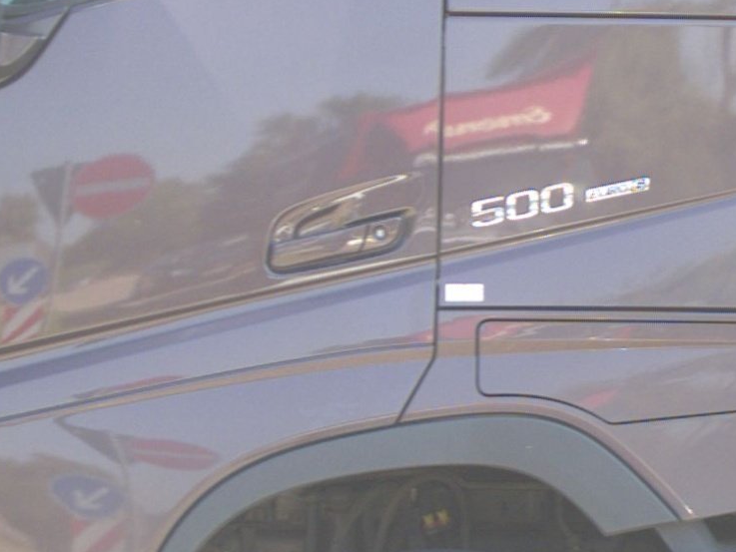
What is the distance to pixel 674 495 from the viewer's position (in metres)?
7.04

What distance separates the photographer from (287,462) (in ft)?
23.4

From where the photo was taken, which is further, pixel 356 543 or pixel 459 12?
pixel 356 543

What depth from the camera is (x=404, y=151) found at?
713cm

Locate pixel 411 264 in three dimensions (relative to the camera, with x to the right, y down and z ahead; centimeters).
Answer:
(9, -2, 712)

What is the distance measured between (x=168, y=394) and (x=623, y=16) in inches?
48.4

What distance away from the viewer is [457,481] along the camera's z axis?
276 inches

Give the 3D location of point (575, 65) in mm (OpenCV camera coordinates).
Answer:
(431, -435, 7113)

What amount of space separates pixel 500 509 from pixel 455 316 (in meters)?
0.72

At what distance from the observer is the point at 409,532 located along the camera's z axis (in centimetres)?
774

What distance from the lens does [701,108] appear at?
704cm

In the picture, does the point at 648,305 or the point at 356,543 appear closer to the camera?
the point at 648,305

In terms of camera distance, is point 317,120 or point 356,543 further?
point 356,543

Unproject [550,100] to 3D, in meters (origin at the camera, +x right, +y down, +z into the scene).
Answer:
(0.38, -0.36, 7.10)

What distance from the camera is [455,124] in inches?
280

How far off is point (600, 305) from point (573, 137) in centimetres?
36

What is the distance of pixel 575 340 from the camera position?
7.09 metres

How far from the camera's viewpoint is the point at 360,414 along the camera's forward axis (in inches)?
280

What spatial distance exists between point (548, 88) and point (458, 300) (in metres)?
0.48

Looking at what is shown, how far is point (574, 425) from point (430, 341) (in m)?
0.35

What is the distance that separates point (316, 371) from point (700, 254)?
834mm
